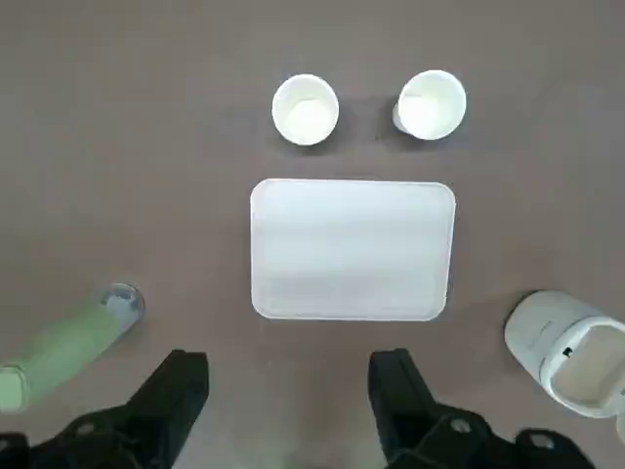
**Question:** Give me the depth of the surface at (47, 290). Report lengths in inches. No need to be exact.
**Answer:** 24 in

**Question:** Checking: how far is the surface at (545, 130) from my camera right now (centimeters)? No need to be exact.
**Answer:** 55 cm

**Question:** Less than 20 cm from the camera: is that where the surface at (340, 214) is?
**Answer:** no

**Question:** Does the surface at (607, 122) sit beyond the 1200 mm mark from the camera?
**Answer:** no

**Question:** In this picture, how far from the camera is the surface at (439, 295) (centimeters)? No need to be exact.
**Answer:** 60 cm

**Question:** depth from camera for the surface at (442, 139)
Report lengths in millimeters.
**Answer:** 550 mm

